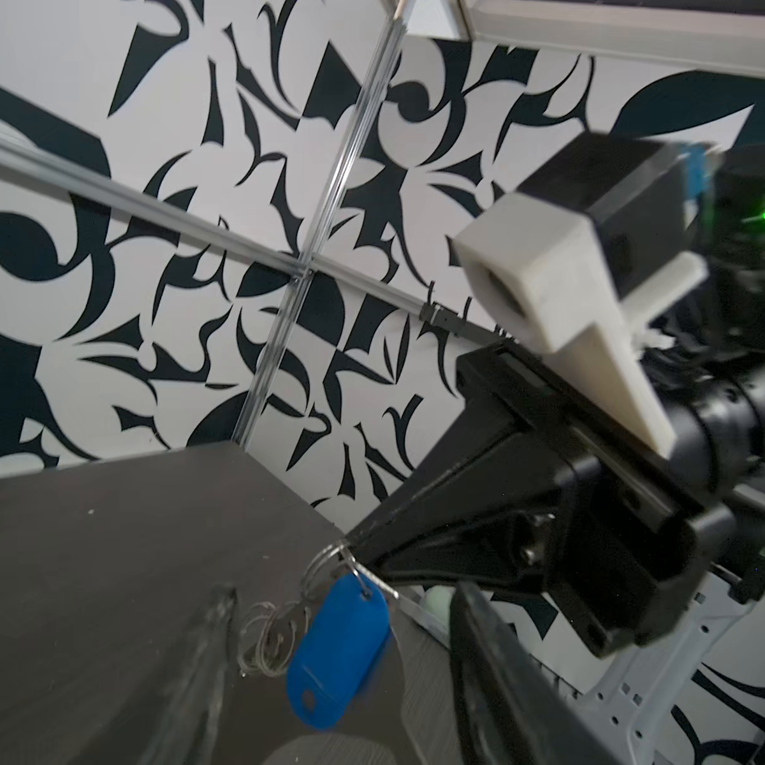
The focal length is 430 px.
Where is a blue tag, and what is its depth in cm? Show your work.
Position in the image: (347, 633)
Opposite edges: (306, 633), (369, 669)
Span in pixels = √((369 − 306)² + (669 − 633)²) = 73 px
Real span ≈ 2.1 cm
Distance from the camera = focal length × real span ÷ span in pixels = 430 × 2.1 ÷ 73 = 12.4 cm
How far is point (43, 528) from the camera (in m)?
0.56
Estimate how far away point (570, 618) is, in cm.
15.8
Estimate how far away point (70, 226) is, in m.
0.58
